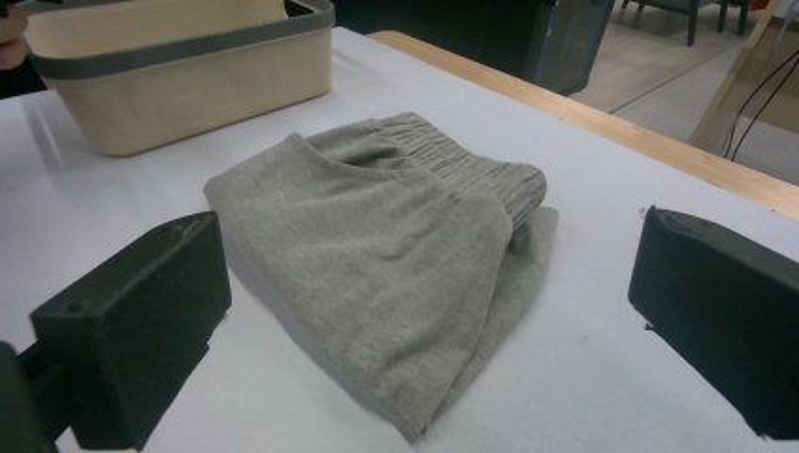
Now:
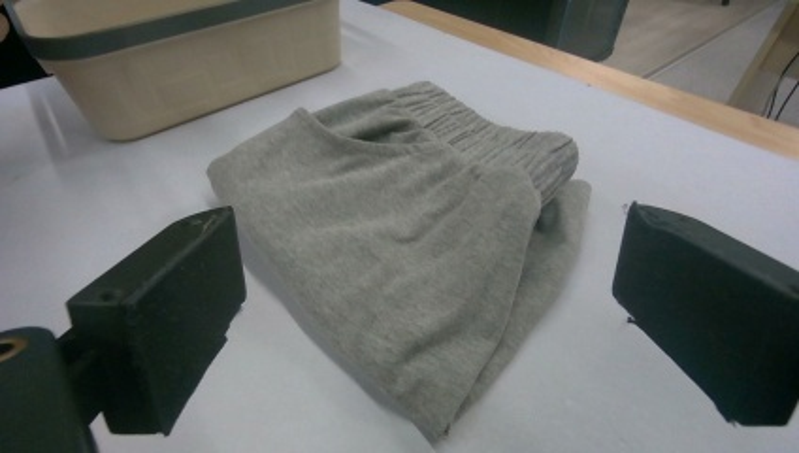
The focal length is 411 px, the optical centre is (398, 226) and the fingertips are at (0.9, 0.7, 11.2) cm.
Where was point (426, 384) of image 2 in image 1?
[406, 388]
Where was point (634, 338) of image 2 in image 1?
[593, 351]
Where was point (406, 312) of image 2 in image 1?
[389, 323]
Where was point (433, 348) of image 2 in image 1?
[413, 356]
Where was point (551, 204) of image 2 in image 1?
[521, 229]
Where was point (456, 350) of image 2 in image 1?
[434, 358]
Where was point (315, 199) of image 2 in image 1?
[307, 218]
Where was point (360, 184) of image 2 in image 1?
[349, 205]
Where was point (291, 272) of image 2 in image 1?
[283, 285]
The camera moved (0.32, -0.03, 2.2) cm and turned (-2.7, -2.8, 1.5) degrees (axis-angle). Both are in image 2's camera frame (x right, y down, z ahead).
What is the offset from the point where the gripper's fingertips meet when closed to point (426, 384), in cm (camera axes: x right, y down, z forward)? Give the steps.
Match in image 1: (406, 388)
Lens distortion: small
With the camera's turn undone = (406, 388) rotated by (2.7, 2.8, -1.5) degrees = (430, 366)
Disparity in y = 366 − 384 = -18 px
Pixels from centre = 366 − 226 = 140 px
Depth = (focal length × move down − pixels from centre × move ahead) / disparity = (411 × (-0.03) − 140 × 2.2) / (-18) = (-12.33 − 308) / (-18) = -320.33 / (-18) = 17.8 cm
Right of the camera = (x − centre x) × depth / focal length = (426 − 398) × 17.8 / 411 = 1.2 cm
Down from the camera = (y − centre y) × depth / focal length = (384 − 226) × 17.8 / 411 = 6.8 cm
From the fingertips = (right, down, depth) − fingertips = (1.2, 6.8, 17.8) − (0.9, 0.7, 11.2) = (0.3, 6.1, 6.6) cm
If I closed now, would that point be between the fingertips? no
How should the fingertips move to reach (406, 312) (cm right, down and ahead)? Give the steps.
Match in image 1: (389, 323)
Lens distortion: small
With the camera's turn undone = (389, 323) rotated by (2.7, 2.8, -1.5) degrees = (411, 303)
Disparity in y = 303 − 312 = -9 px, too small to triangulate
Depth ≈ 20.3 cm
Right of the camera = (x − centre x) × depth / focal length = (406 − 398) × 20.3 / 411 = 0.4 cm
Down from the camera = (y − centre y) × depth / focal length = (312 − 226) × 20.3 / 411 = 4.2 cm
From the fingertips = (right, down, depth) − fingertips = (0.4, 4.2, 20.3) − (0.9, 0.7, 11.2) = (-0.5, 3.5, 9.1) cm
If I closed now, would that point be between the fingertips? no
